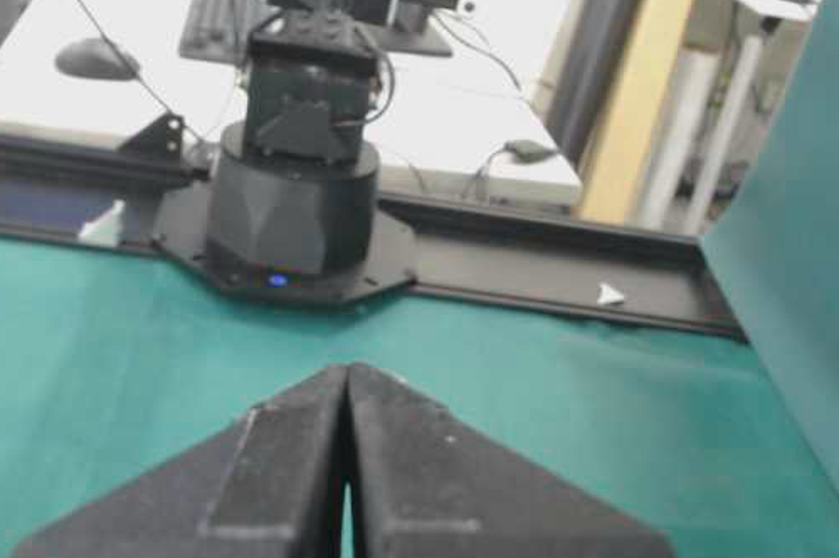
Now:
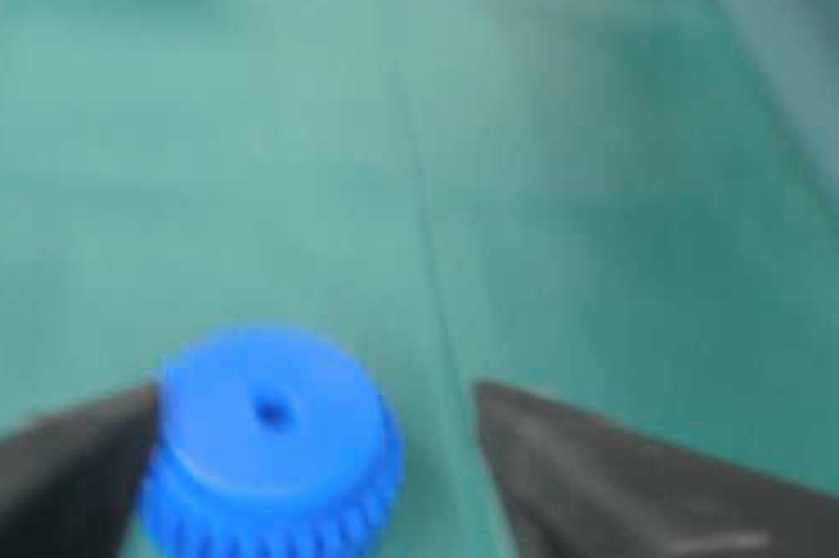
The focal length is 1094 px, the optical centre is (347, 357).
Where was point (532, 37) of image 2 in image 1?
[607, 385]
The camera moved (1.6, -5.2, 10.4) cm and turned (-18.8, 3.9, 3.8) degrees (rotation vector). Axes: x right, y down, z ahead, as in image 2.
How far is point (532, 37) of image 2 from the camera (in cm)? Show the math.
In image 1: (607, 385)
Lens distortion: small
Without the rotation = (607, 385) rotated by (18.8, -3.9, -3.8) degrees = (529, 2)
Disparity in y = 2 - 37 = -35 px
Pixels from centre = 2 - 357 = -355 px
Depth = (focal length · move down - pixels from centre · move ahead) / disparity = (1094 · (-5.2) - (-355) · 10.4) / (-35) = (-5688.8 - (-3692)) / (-35) = -1996.8 / (-35) = 57.1 cm
